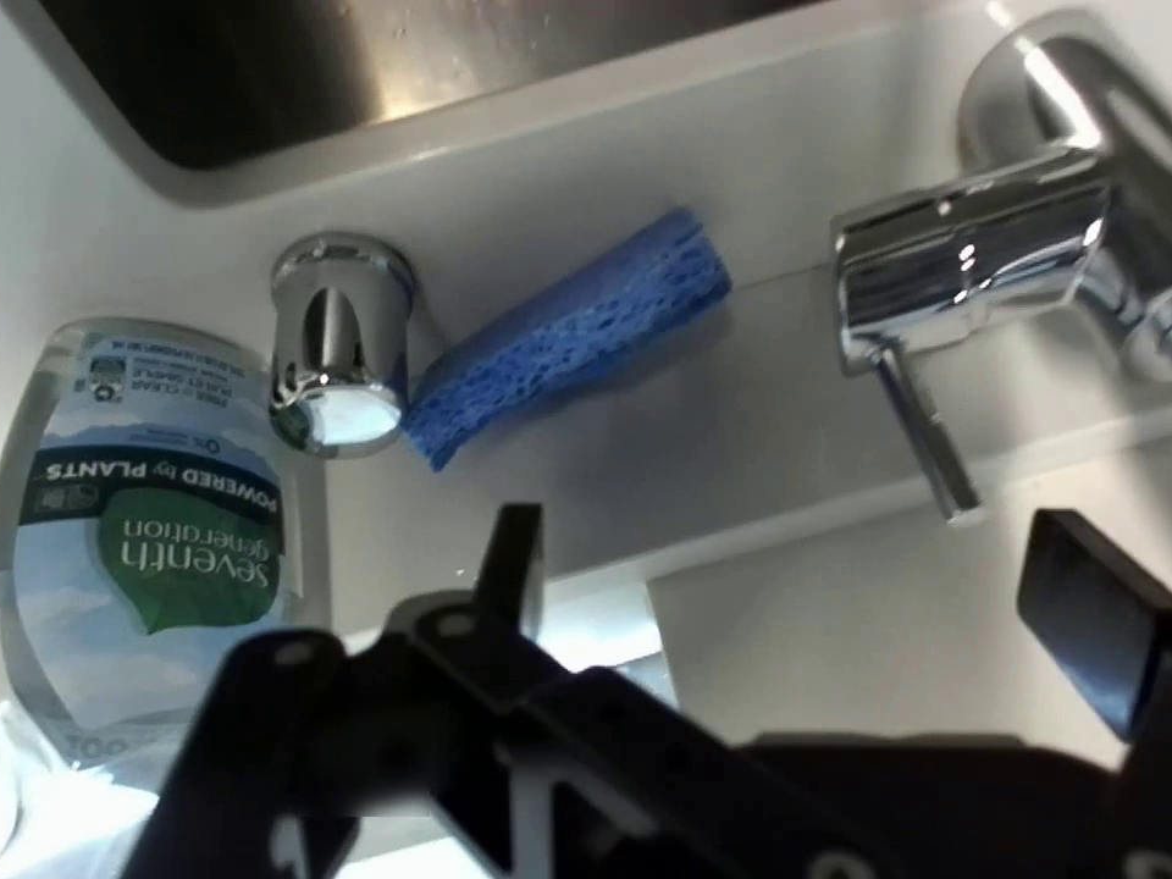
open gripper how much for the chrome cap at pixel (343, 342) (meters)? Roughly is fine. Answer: 0.04m
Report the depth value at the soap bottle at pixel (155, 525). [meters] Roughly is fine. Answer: 0.26m
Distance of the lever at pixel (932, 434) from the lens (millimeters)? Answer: 244mm
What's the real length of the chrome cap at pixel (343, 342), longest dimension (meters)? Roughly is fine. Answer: 0.07m
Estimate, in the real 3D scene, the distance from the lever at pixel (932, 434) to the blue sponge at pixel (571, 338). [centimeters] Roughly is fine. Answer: 11cm
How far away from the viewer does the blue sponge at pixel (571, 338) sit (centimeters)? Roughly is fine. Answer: 27cm
